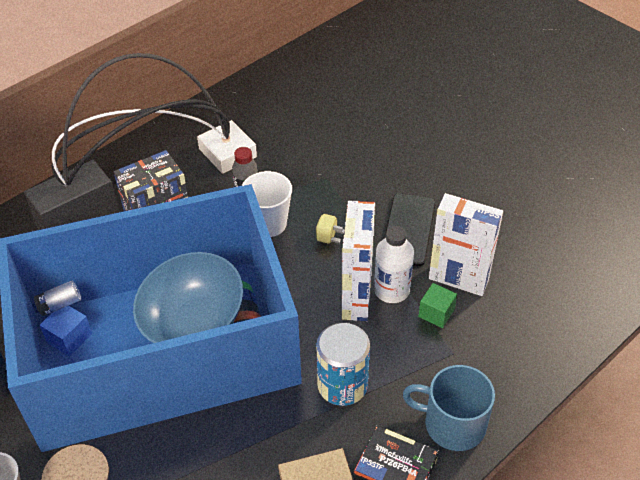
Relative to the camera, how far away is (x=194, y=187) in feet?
5.228

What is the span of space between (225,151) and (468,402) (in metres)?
0.632

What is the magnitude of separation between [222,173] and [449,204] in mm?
470

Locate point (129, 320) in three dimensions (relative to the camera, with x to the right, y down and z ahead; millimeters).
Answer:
(-298, 126, 1398)

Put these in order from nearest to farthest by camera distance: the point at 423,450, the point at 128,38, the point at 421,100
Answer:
1. the point at 423,450
2. the point at 128,38
3. the point at 421,100

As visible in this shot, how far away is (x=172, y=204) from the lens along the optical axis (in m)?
1.331

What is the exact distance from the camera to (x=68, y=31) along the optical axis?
3.073 meters

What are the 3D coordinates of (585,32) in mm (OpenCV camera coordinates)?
(559, -437, 1879)

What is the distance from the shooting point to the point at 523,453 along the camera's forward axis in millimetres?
2009

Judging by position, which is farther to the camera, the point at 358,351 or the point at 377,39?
the point at 377,39

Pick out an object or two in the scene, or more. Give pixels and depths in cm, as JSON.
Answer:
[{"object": "box", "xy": [464, 244], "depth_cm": 135.5}, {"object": "charger", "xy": [328, 229], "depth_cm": 147.1}]

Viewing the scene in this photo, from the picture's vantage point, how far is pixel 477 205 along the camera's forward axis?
4.353 ft

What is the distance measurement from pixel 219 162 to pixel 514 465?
0.971 m

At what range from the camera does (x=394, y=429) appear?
4.173 feet

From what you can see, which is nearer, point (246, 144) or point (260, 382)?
point (260, 382)

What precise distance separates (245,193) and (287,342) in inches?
9.92

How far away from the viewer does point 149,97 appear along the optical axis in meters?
1.678

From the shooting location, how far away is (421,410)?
4.160 feet
